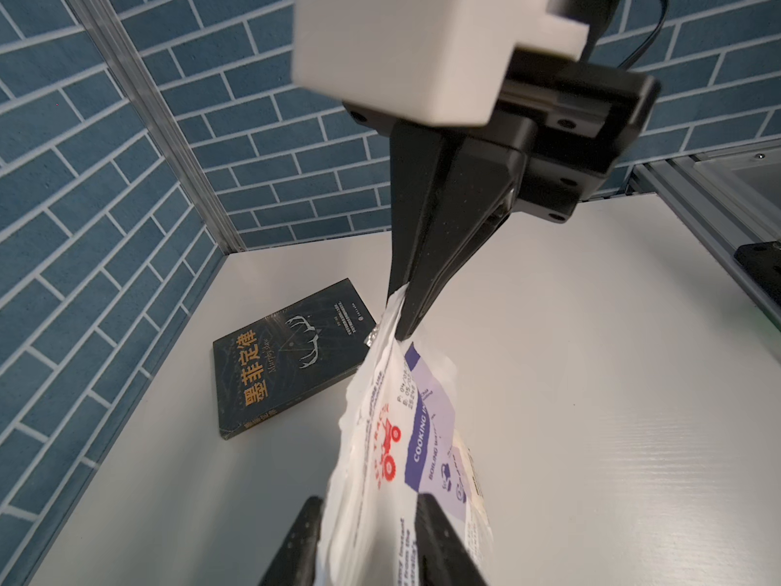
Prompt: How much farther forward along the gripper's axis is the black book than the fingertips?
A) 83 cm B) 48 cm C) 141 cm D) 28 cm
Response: D)

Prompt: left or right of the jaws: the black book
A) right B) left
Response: B)

